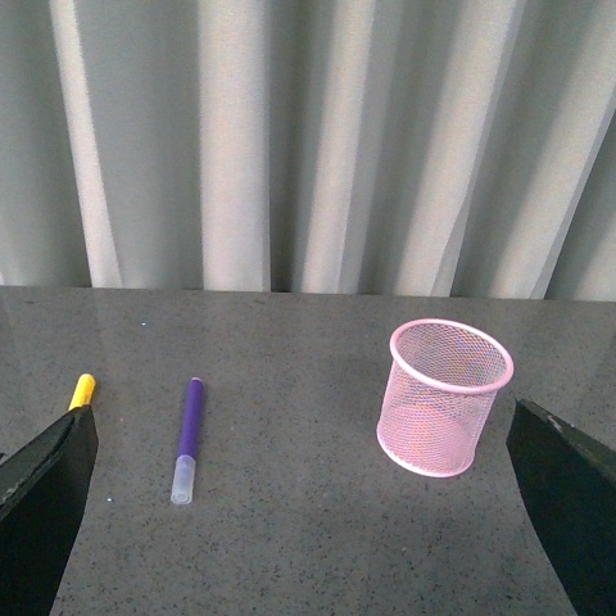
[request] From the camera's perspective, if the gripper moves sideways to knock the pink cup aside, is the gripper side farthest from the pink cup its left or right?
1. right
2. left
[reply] 2. left
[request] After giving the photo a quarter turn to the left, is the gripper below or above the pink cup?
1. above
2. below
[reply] 2. below
